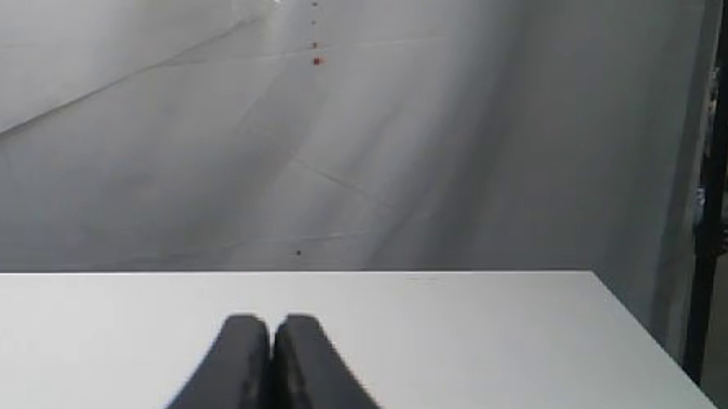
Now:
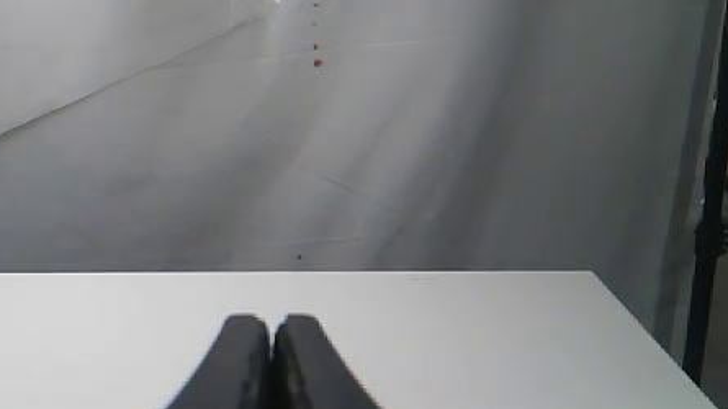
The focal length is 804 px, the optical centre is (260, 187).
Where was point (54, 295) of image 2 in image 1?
[55, 294]
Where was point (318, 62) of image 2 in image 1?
[317, 61]
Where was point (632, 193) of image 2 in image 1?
[631, 193]
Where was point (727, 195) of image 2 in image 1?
[727, 195]
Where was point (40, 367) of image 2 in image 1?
[40, 366]
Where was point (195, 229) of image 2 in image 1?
[195, 228]
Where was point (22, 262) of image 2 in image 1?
[23, 260]
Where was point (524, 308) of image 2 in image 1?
[521, 308]
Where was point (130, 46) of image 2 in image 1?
[130, 45]
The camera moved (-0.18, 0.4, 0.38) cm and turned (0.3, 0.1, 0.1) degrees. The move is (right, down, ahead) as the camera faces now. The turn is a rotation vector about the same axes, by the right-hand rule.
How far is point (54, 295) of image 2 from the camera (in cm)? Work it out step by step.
Same point in image 1: (55, 294)
Lens distortion: small
Corrected for the turn = (55, 294) rotated by (-0.3, -0.1, -0.1) degrees = (54, 299)
Parallax in y = 299 - 295 = 4 px, too small to triangulate
Depth ~ 67.1 cm
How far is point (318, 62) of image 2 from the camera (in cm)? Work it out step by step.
Same point in image 1: (317, 61)
Lens distortion: small
Corrected for the turn = (317, 61) rotated by (-0.3, -0.1, -0.1) degrees = (315, 65)
Parallax in x = 315 - 318 = -3 px, too small to triangulate
Depth ~ 94.5 cm
